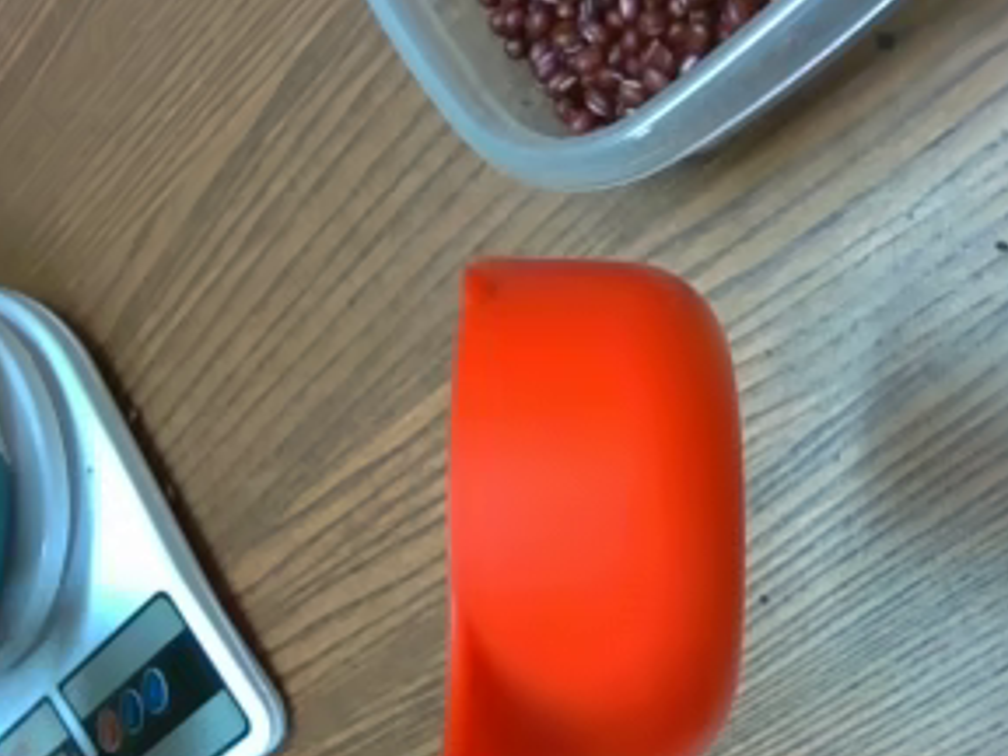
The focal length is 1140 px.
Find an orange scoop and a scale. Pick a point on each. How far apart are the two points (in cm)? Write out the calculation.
Orange scoop: at (596, 414), depth ≈ 9.3 cm
Scale: at (106, 673), depth ≈ 38.8 cm
Offset across the image ≈ 15.9 cm
Depth offset = 38.8 - 9.3 = 29.5 cm
Distance = √(offset across the image² + depth offset²) = √(15.9² + 29.5²) = 33.5 cm
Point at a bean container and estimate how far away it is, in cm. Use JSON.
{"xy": [449, 36], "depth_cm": 26.2}
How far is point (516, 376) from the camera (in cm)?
9.5
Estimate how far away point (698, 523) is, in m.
0.093
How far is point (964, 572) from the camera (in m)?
0.269
